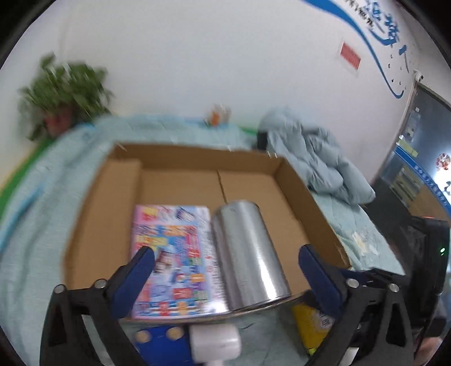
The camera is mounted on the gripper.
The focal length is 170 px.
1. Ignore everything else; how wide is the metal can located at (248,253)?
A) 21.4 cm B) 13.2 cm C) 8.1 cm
C)
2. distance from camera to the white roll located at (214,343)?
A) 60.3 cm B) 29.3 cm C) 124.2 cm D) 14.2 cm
D)
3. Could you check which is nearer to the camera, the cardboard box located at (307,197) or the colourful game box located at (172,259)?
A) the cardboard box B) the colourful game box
B)
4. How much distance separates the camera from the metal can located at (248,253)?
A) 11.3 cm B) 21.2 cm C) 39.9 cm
B)
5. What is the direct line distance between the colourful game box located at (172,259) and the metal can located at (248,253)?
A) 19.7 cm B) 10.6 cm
B)
